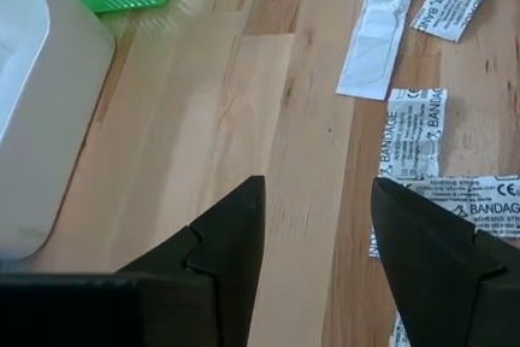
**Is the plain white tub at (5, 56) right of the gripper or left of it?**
Left

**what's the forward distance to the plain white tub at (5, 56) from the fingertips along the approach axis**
24.7 cm

